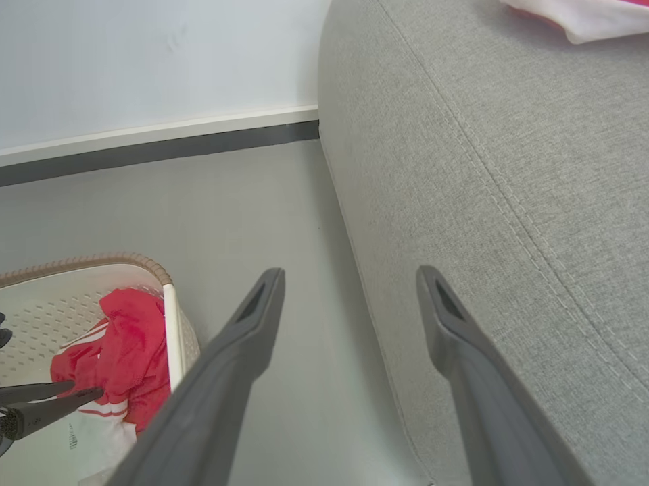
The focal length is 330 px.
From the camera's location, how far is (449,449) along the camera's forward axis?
20.4 centimetres

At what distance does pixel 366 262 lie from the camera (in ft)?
1.08

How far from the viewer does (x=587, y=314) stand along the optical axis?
13.1cm

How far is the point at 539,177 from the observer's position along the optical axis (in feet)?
0.53

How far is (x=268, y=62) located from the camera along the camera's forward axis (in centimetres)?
56.3

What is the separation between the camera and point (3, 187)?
25.34 inches

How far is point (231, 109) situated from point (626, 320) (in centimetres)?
63.0

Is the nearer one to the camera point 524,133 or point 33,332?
point 524,133

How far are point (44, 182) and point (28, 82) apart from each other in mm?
192

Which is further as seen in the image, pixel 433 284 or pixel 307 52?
pixel 307 52

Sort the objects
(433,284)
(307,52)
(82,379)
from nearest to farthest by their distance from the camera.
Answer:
(433,284)
(82,379)
(307,52)

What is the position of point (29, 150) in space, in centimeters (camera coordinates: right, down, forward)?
(-48.9, -15.4, 59.4)

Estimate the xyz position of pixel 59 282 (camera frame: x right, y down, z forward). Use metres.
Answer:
(-0.284, 0.043, 0.377)

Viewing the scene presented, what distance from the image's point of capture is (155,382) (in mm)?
353

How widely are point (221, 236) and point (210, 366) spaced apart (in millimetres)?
505

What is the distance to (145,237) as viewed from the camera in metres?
0.57

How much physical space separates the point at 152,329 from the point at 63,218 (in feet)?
1.20

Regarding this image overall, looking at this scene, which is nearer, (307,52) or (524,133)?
(524,133)

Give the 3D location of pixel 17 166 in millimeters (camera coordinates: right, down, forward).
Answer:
(-525, -131, 612)

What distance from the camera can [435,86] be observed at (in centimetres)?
22.4

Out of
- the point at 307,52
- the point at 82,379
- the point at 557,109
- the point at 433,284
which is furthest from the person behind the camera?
the point at 307,52

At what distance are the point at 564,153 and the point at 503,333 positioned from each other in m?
0.10

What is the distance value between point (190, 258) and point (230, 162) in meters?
0.21
